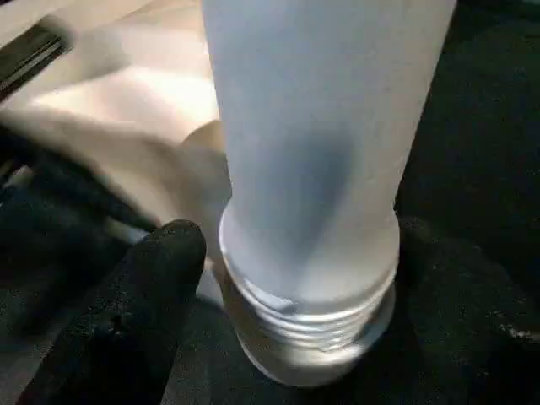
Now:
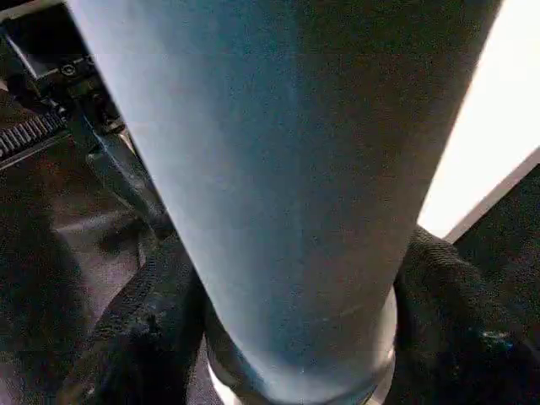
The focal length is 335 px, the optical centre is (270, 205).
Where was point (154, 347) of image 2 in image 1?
on the gripper
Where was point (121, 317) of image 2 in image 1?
on the gripper
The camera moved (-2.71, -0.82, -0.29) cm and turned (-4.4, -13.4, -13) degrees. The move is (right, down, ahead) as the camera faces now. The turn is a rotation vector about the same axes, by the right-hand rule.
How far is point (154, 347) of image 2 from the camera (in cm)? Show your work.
In image 1: it moves with the camera, so can't triangulate
Depth: about 6.5 cm
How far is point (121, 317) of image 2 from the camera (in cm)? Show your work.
In image 1: it moves with the camera, so can't triangulate
Depth: about 6.5 cm
